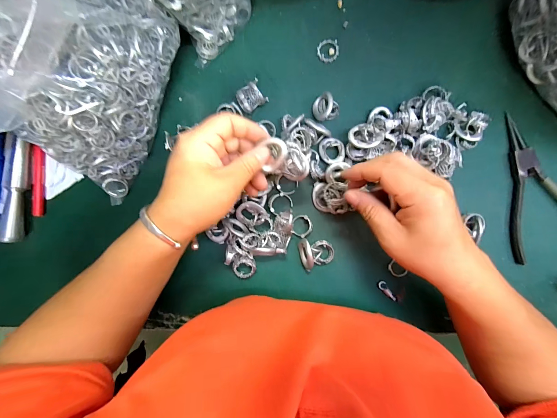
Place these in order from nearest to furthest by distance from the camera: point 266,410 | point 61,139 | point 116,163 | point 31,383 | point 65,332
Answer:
point 266,410
point 31,383
point 65,332
point 61,139
point 116,163

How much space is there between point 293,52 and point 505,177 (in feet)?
0.956

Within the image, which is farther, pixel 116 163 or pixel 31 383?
pixel 116 163

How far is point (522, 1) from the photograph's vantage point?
278 mm

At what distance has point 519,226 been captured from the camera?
11.95 inches

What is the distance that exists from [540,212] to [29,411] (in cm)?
48.7

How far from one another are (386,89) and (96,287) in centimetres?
35.6

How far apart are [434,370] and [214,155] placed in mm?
228

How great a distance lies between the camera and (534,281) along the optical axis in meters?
0.309

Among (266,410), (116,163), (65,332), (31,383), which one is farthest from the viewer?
(116,163)

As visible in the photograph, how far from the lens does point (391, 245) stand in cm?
21.5

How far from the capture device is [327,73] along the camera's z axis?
312 millimetres

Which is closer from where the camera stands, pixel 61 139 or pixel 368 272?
pixel 61 139

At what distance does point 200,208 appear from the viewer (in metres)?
0.203

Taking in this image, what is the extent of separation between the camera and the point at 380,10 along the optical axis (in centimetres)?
30.8

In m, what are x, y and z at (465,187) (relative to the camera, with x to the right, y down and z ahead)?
(0.243, -0.028, 0.343)

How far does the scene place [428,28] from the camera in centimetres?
31.0

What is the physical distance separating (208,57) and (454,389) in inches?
14.65

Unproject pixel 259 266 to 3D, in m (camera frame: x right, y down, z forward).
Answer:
(-0.022, 0.068, 0.312)

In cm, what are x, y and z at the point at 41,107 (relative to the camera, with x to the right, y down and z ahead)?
(-19.7, -8.4, 21.8)

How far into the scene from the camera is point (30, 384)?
173mm

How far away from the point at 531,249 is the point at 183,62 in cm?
46.1
